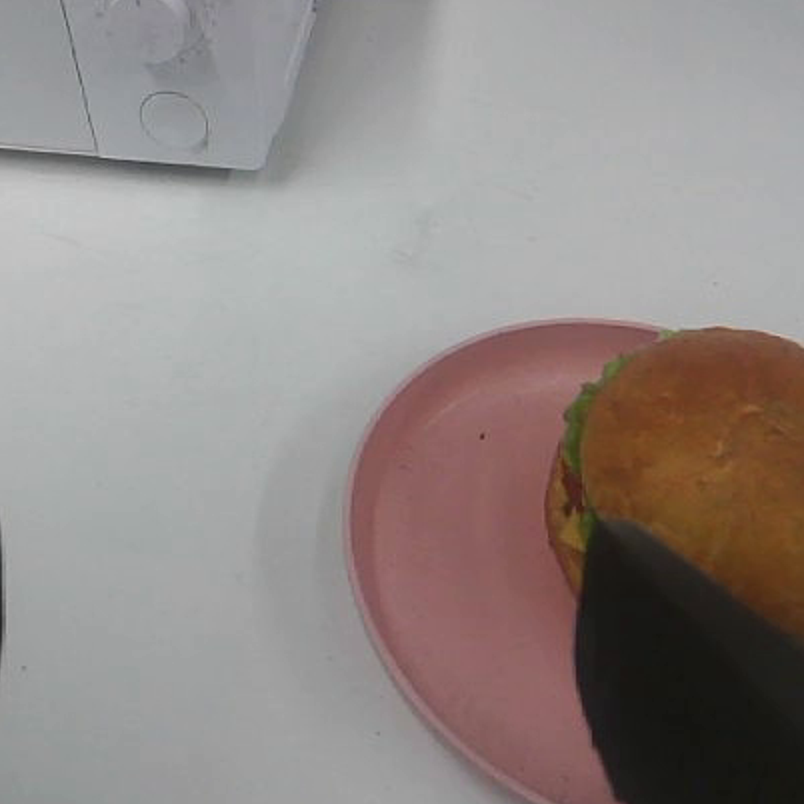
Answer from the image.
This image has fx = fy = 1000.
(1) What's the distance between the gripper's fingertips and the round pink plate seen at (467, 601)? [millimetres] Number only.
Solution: 272
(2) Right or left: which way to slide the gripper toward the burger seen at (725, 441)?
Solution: right
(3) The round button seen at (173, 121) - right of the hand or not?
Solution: no
